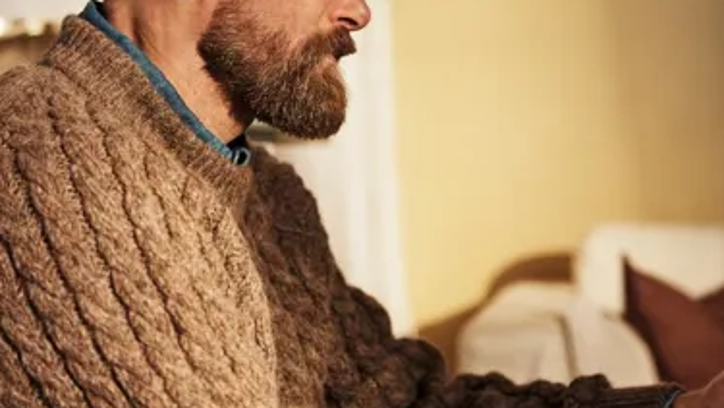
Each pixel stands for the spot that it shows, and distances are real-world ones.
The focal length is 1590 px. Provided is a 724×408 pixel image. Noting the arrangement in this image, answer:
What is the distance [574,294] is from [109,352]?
183 centimetres

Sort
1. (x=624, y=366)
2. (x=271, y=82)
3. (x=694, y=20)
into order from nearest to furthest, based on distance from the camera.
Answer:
(x=271, y=82), (x=624, y=366), (x=694, y=20)

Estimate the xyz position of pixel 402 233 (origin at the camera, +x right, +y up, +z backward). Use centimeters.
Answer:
(8, -6, -329)

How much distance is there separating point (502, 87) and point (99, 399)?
2.24 meters

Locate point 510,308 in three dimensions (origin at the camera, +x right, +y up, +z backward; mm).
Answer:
(267, -187, -2852)

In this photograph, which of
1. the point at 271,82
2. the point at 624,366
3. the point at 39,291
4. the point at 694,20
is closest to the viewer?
the point at 39,291

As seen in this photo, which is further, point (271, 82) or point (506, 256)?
point (506, 256)

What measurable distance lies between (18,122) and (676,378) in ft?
5.69

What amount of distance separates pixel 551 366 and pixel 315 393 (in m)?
1.11

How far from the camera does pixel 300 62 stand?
1.38 meters

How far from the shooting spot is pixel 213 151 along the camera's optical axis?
1.36 metres

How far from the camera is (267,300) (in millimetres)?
1535

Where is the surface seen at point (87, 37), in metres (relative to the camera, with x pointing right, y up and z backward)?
(-0.23, 0.14, -1.32)

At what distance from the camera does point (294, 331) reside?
5.15 feet

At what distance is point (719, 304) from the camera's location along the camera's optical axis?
2.86 m

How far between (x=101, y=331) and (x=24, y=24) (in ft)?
5.00

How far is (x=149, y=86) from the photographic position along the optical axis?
131cm

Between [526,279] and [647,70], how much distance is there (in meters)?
0.50

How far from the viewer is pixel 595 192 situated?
3.31 meters

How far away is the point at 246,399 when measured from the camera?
115 centimetres

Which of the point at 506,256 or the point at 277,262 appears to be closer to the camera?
the point at 277,262

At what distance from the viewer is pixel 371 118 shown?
9.66 ft
